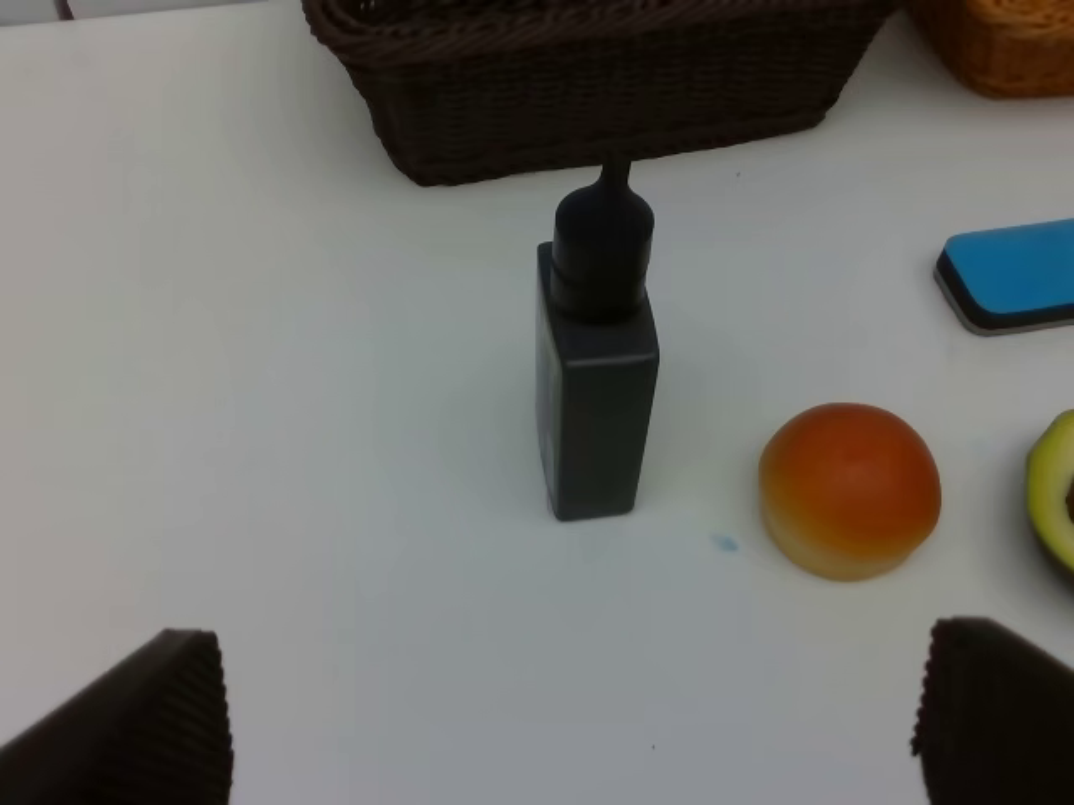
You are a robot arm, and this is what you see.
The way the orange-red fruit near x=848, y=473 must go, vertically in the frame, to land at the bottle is up.
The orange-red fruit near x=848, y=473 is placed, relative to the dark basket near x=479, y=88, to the right in this shot.
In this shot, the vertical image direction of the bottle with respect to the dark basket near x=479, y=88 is down.
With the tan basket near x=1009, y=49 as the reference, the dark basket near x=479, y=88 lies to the left in the picture.
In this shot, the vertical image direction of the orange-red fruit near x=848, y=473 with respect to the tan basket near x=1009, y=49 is down.
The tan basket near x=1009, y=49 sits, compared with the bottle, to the right in the photo.
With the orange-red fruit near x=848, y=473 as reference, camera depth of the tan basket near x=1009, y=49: farther.
